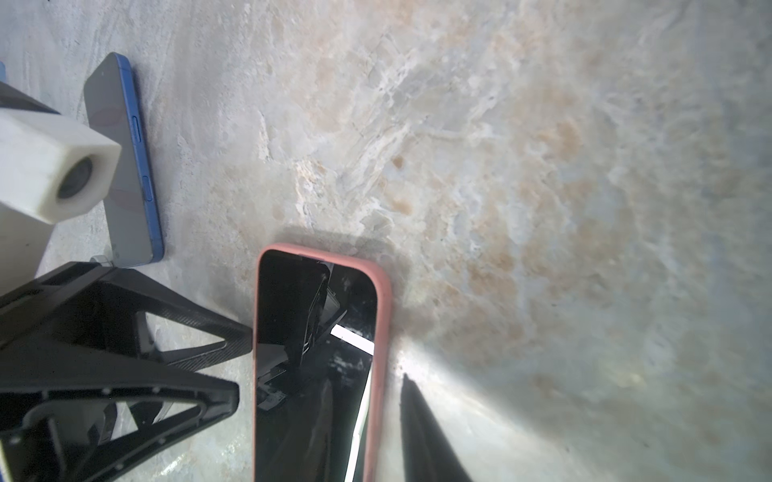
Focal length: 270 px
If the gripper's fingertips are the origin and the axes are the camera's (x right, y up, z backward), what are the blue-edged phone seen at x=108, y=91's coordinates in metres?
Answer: (-0.194, 0.158, -0.111)
